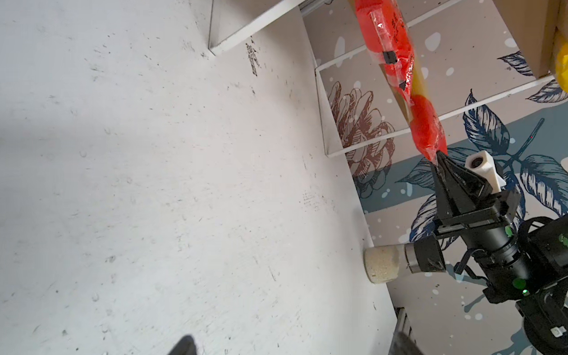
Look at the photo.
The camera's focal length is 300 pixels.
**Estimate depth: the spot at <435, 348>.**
67.5 cm

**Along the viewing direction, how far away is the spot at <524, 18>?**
38.0 cm

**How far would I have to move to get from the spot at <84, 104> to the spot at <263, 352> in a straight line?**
23.3 cm

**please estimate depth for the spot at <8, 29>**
17.7 cm

